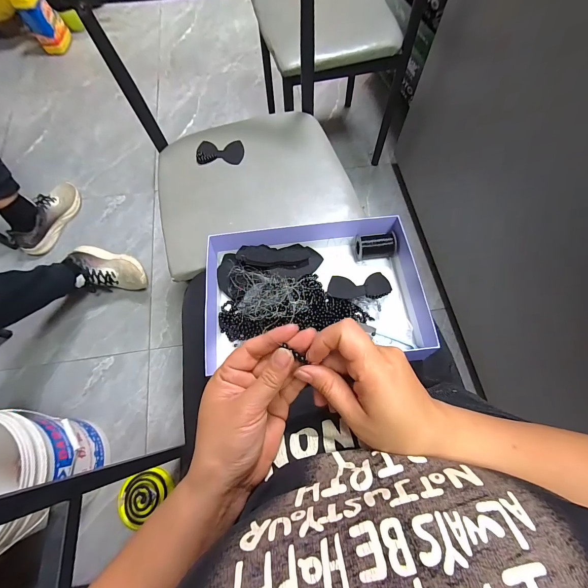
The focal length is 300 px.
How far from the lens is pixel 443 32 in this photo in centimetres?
75.9

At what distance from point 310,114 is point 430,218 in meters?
0.538

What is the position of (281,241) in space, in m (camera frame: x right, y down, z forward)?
(-0.018, -0.085, 0.489)

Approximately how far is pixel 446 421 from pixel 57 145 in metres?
1.657

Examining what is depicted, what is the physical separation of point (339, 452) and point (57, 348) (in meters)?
1.045

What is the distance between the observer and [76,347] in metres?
0.946

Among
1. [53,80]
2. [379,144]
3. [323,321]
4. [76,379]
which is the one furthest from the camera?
[53,80]

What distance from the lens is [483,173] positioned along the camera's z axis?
2.611ft

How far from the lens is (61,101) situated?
1378 millimetres

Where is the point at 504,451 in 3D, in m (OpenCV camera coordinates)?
(0.155, 0.117, 0.212)

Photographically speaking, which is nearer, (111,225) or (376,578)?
(376,578)

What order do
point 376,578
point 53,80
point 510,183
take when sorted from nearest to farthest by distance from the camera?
point 376,578 → point 510,183 → point 53,80

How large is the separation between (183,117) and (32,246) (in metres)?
0.747

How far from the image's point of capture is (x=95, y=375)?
914 mm

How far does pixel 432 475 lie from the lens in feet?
0.590

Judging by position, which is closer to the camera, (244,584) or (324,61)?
(244,584)

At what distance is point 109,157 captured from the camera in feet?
4.056

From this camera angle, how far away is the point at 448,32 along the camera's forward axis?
75.0cm

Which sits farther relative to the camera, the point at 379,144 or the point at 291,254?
the point at 379,144

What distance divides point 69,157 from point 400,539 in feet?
5.214

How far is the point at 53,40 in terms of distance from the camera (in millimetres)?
1403

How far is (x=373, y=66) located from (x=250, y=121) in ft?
1.462

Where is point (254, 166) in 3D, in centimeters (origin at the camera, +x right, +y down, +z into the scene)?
(-7.9, -26.2, 62.6)
